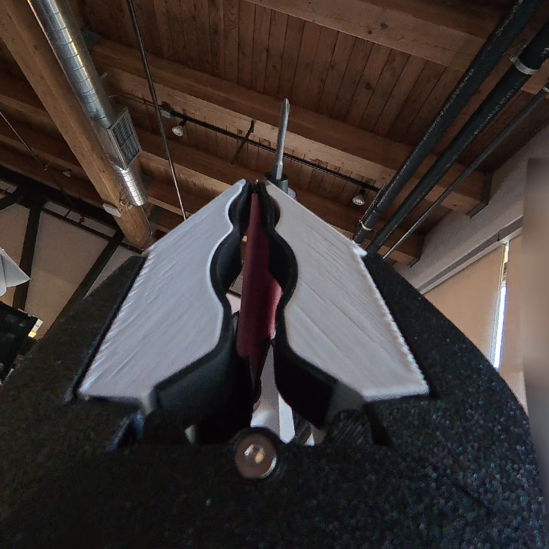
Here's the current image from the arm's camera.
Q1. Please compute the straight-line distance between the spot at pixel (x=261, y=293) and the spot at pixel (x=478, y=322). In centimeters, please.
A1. roughly 297.8 cm

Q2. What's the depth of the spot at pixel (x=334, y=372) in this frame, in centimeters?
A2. Maybe 7.1 cm.

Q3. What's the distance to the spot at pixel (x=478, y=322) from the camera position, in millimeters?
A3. Close to 2751 mm.

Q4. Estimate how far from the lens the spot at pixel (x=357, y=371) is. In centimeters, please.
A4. The spot at pixel (x=357, y=371) sits about 7.2 cm away.

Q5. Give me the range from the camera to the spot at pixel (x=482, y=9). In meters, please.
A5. I'd estimate 1.924 m.

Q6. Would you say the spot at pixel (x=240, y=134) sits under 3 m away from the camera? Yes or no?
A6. no

